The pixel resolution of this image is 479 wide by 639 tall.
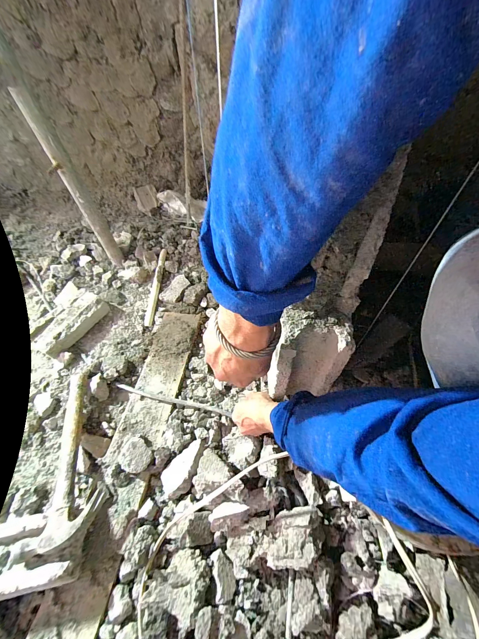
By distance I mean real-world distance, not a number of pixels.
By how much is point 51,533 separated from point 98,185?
1096 mm

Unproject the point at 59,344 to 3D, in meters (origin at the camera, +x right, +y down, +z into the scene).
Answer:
(-0.445, 0.061, 0.673)

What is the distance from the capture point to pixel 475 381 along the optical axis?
0.21m

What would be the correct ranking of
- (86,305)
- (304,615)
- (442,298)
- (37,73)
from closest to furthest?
(442,298)
(304,615)
(86,305)
(37,73)

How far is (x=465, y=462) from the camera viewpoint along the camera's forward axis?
6.07 inches

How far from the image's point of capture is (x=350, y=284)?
0.31m

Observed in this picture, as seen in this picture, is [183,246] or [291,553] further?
[183,246]

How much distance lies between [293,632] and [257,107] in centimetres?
58.1

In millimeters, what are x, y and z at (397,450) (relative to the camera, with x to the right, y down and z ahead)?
(109, 90, 188)

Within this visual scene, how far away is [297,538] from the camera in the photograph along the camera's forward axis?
41.2 centimetres

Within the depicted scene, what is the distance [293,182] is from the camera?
127 mm

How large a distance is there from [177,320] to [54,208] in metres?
0.77

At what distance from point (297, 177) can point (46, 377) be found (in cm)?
75.8

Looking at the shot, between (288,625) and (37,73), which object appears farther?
(37,73)

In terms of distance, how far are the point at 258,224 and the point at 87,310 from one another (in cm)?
70.6

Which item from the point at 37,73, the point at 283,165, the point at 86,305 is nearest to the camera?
the point at 283,165

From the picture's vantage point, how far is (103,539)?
457 mm

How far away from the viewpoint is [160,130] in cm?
91.0

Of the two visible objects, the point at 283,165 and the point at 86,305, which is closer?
the point at 283,165

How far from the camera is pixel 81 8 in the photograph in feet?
2.29

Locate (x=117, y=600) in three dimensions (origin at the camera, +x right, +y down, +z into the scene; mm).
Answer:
(-185, 424, 412)

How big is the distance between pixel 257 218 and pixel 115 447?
0.55 metres

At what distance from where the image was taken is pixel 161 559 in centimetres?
43.0
